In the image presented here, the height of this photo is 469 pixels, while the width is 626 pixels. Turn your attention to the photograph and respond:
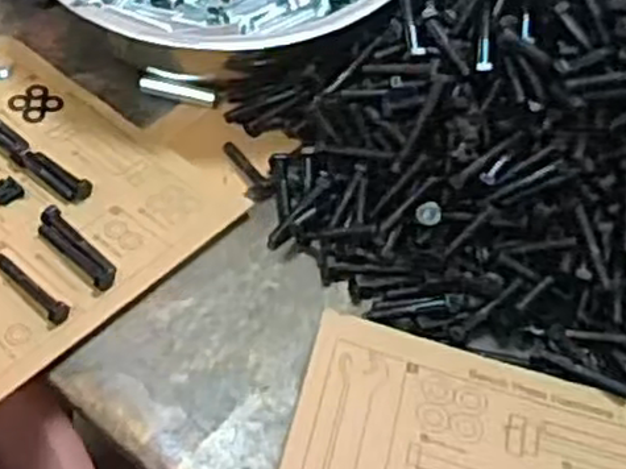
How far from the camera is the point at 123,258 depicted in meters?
0.608

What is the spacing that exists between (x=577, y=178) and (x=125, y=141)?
0.332 meters

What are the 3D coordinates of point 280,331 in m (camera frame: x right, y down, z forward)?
(-0.025, 0.067, 0.607)

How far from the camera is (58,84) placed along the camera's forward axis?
0.736 metres

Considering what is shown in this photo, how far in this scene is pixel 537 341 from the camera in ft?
2.076

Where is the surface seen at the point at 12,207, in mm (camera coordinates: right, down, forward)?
(-229, -22, 627)

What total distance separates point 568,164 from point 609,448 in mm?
191

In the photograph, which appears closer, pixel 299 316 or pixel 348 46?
pixel 299 316

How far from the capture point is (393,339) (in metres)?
0.602

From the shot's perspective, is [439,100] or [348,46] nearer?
[439,100]

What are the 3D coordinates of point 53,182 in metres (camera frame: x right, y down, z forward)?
(-0.200, -0.041, 0.641)

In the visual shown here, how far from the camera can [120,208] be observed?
64.7cm

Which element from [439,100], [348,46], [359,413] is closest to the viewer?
[359,413]

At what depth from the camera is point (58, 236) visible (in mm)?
611

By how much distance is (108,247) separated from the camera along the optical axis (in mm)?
618

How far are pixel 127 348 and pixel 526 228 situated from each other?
28.9 cm

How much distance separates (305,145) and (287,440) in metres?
0.263

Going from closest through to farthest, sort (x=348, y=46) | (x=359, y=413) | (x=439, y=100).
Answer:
(x=359, y=413) < (x=439, y=100) < (x=348, y=46)

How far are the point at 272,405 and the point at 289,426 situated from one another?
0.067 ft

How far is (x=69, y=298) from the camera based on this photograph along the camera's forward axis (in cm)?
57.7

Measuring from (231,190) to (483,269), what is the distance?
0.620 feet

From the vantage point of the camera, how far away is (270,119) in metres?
0.728
